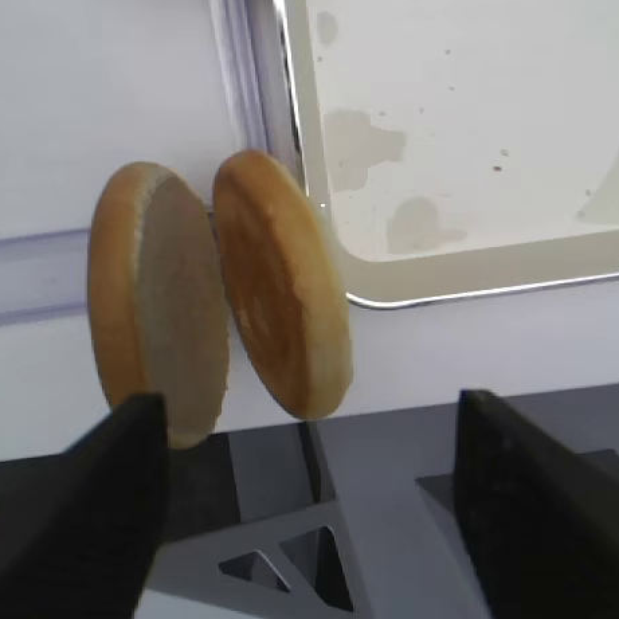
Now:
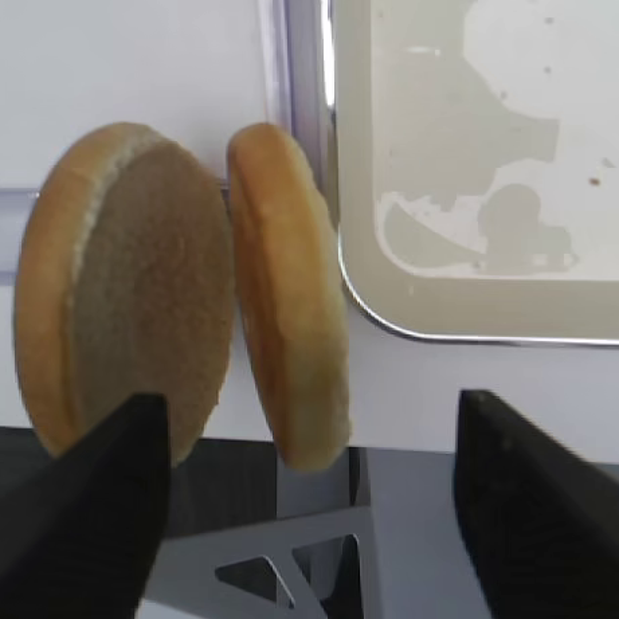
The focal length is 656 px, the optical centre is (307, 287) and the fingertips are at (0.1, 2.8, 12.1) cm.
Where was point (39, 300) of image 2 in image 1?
[112, 296]
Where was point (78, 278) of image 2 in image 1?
[137, 279]
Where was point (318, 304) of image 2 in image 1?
[325, 273]
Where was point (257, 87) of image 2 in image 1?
[223, 128]
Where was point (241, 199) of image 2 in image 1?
[241, 209]
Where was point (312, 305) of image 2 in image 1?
[320, 274]
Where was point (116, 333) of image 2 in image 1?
[158, 325]
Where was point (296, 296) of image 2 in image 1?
[307, 268]
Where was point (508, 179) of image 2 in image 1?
[428, 176]
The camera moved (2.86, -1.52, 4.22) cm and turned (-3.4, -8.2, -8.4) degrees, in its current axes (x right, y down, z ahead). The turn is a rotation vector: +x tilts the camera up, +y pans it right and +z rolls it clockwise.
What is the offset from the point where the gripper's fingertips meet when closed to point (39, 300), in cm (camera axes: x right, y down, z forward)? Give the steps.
Same point in image 1: (112, 296)
Lens distortion: small
Corrected for the turn = (112, 296) rotated by (3.4, 8.2, 8.4) degrees = (214, 236)
Disparity in x = 214 - 39 = 175 px
Pixels from centre = 214 - 307 = -93 px
Depth = (focal length * move right - pixels from centre * move ahead) / disparity = (656 * 2.86 - (-93) * 4.22) / 175 = (1876.16 - (-392.46)) / 175 = 2268.62 / 175 = 13.0 cm
Right of the camera = (x - centre x) * depth / focal length = (39 - 307) * 13.0 / 656 = -5.3 cm
Down from the camera = (y - centre y) * depth / focal length = (300 - 287) * 13.0 / 656 = 0.3 cm
Offset = (right, down, depth) - fingertips = (-5.3, 0.3, 13.0) - (0.1, 2.8, 12.1) = (-5.4, -2.5, 0.9) cm
Between the fingers? no
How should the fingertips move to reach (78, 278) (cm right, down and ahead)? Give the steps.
Same point in image 1: (137, 279)
Lens distortion: small
Corrected for the turn = (137, 279) rotated by (3.4, 8.2, 8.4) degrees = (239, 223)
Disparity in x = 239 - 78 = 161 px
Pixels from centre = 239 - 307 = -68 px
Depth = (focal length * move right - pixels from centre * move ahead) / disparity = (656 * 2.86 - (-68) * 4.22) / 161 = (1876.16 - (-286.96)) / 161 = 2163.12 / 161 = 13.4 cm
Right of the camera = (x - centre x) * depth / focal length = (78 - 307) * 13.4 / 656 = -4.7 cm
Down from the camera = (y - centre y) * depth / focal length = (278 - 287) * 13.4 / 656 = -0.2 cm
Offset = (right, down, depth) - fingertips = (-4.7, -0.2, 13.4) - (0.1, 2.8, 12.1) = (-4.8, -3.0, 1.3) cm
Between the fingers? no
